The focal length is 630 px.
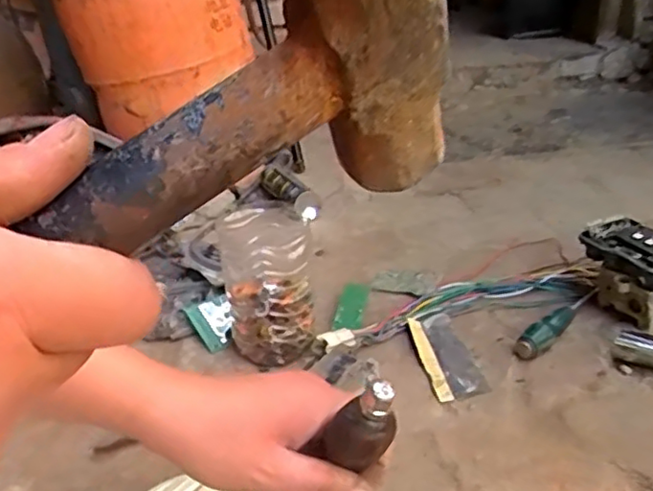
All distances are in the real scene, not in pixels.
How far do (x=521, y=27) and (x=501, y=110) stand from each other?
1.339 ft

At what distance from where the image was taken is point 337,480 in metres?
0.318

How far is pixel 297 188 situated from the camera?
3.655ft

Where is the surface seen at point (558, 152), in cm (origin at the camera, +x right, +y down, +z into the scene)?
(45.6, -18.1, 122.0)

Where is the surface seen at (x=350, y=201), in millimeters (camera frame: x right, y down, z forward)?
(47, -83, 1206)

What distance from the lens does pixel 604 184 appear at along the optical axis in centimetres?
107.8

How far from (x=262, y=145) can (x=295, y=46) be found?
2.8 centimetres

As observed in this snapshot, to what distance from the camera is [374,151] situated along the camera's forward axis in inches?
7.95

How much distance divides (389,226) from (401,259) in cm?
14.1

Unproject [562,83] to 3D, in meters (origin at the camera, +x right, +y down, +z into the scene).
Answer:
(0.552, -0.378, 1.455)

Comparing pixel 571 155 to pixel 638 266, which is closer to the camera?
pixel 638 266

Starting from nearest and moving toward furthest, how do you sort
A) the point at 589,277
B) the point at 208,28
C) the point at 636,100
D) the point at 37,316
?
the point at 37,316 → the point at 589,277 → the point at 208,28 → the point at 636,100

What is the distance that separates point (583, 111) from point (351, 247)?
0.723 m

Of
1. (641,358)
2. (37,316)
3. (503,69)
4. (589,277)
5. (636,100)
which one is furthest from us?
(503,69)

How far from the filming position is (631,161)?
116.7 cm

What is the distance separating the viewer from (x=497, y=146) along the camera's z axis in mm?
1330

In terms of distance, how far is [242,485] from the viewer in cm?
31.6

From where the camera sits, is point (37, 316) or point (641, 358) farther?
point (641, 358)

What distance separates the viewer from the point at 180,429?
317mm

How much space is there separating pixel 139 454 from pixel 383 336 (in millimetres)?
302

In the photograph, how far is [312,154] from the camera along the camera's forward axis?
1435 mm

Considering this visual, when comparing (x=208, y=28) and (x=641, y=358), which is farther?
(x=208, y=28)
